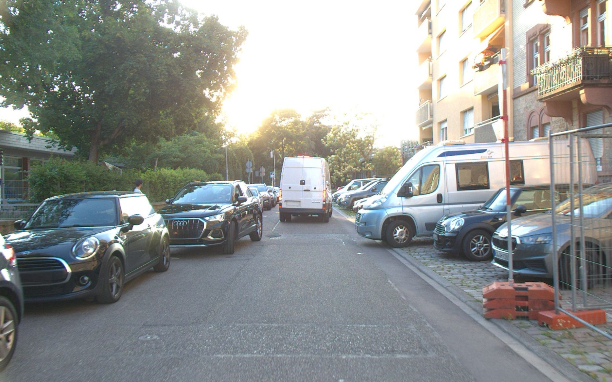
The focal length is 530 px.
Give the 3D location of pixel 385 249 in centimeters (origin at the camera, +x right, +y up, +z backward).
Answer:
(189, -131, -1253)

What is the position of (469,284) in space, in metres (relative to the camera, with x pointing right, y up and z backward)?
(2.46, -1.34, -7.93)

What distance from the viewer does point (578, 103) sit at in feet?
57.4

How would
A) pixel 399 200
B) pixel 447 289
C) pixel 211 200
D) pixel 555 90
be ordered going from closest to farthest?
pixel 447 289 < pixel 211 200 < pixel 399 200 < pixel 555 90

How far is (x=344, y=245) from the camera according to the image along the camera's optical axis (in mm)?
13111

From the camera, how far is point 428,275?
890cm

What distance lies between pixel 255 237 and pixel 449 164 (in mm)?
5378

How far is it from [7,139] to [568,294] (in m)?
25.1

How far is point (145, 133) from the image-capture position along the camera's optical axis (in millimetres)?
23891

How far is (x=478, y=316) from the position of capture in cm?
609

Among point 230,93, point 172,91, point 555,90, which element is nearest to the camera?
point 555,90

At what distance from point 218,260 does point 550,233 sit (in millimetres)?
6061

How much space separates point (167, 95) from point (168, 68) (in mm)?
1542

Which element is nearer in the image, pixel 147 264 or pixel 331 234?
pixel 147 264

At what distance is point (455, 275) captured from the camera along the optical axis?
28.7 ft

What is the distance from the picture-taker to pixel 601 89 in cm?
1536

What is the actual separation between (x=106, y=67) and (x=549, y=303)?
62.6ft

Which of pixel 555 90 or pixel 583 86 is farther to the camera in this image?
pixel 555 90

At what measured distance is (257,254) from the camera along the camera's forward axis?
36.5ft

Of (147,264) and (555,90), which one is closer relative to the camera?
(147,264)

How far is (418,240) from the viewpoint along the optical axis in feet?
45.4

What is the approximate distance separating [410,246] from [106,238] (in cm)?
781

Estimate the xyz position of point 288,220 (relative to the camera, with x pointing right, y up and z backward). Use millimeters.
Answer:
(-707, -1152, -22036)
